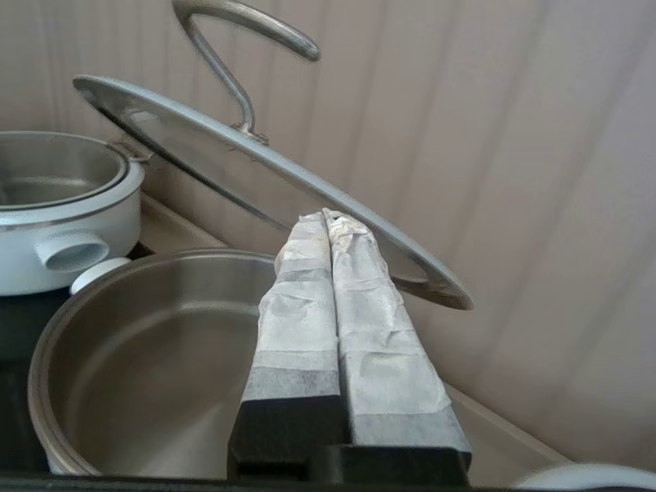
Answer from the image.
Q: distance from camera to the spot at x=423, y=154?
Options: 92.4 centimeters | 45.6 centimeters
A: 45.6 centimeters
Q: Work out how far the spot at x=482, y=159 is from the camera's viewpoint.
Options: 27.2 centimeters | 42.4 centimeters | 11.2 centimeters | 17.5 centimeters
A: 42.4 centimeters
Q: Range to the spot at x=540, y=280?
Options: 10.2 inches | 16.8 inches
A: 16.8 inches
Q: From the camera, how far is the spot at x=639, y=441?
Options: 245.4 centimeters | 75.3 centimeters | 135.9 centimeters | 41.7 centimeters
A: 41.7 centimeters
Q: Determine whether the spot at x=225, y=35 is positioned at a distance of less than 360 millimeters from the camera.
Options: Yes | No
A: No
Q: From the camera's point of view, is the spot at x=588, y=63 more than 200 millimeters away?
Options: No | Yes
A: Yes
